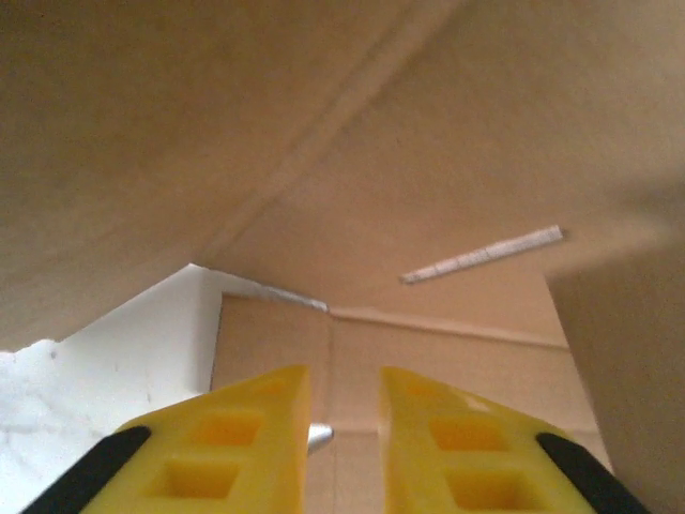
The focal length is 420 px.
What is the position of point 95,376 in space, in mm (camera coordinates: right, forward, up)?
(-77, 131, -38)

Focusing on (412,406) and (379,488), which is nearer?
(412,406)

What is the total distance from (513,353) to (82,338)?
0.632ft

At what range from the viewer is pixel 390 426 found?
73 millimetres

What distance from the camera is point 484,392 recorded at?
201 mm

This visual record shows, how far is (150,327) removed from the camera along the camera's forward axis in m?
0.14

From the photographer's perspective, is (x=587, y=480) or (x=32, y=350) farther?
(x=32, y=350)

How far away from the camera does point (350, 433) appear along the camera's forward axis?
16.7 centimetres

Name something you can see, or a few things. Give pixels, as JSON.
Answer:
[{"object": "cardboard", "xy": [460, 139]}]

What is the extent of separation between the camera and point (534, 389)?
218 mm

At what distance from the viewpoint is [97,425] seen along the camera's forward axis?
12.8 centimetres

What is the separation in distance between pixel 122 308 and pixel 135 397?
0.03 metres

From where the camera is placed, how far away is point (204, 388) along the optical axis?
145mm

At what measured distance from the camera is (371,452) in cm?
16.9

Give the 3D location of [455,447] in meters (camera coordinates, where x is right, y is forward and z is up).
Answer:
(0.019, 0.070, -0.032)

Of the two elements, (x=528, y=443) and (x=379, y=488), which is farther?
(x=379, y=488)

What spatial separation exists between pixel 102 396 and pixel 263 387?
0.08 meters
